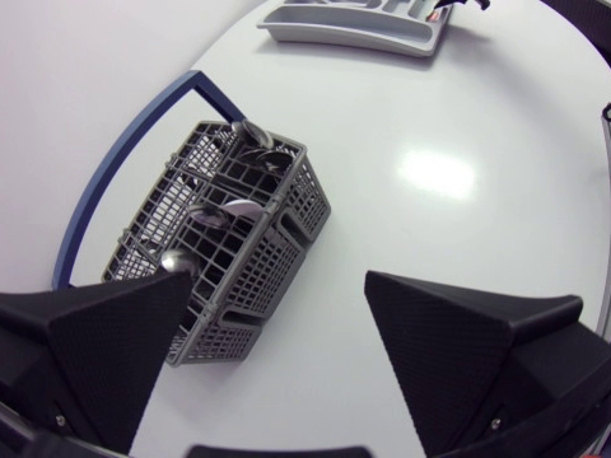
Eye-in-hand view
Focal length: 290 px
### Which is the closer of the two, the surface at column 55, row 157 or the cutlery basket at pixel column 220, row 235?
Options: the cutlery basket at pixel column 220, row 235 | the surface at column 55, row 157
the cutlery basket at pixel column 220, row 235

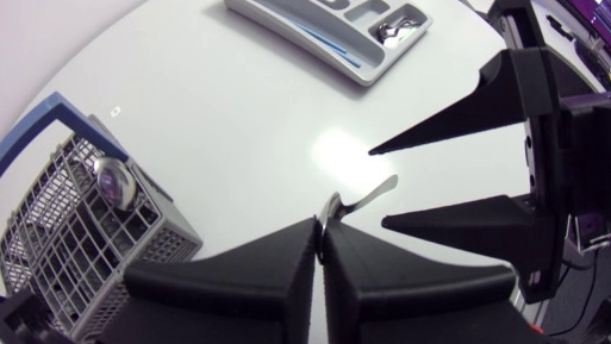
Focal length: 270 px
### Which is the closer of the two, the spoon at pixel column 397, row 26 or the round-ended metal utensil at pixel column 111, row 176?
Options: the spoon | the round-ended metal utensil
the round-ended metal utensil

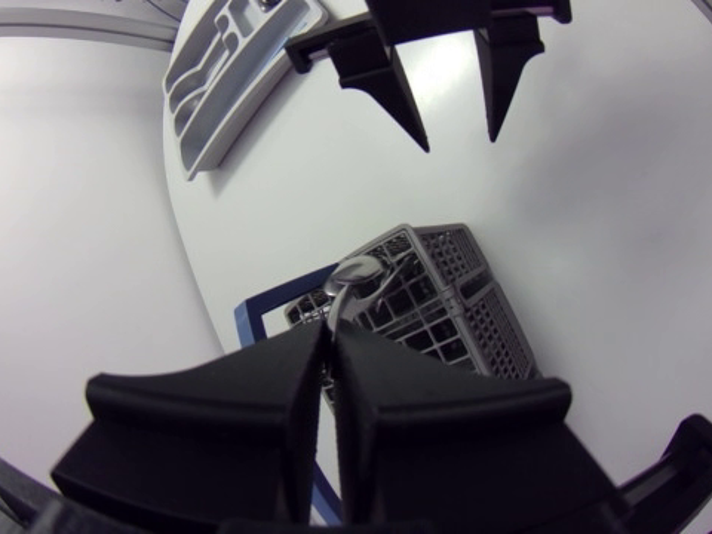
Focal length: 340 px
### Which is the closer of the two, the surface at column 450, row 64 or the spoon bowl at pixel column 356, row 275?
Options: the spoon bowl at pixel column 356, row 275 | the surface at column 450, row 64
the spoon bowl at pixel column 356, row 275

